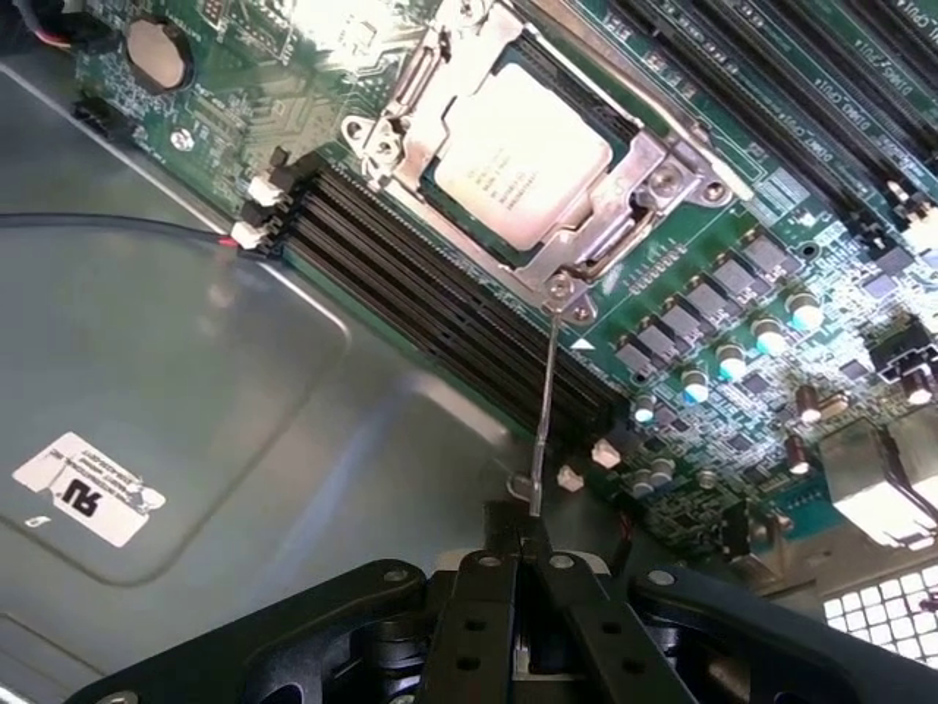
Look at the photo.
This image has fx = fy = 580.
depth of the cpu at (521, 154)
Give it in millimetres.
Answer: About 165 mm.
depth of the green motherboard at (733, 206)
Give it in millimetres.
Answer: About 163 mm.
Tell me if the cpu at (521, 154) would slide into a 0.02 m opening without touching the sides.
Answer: No.
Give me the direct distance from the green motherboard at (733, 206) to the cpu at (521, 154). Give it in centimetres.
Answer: I get 6.2 cm.
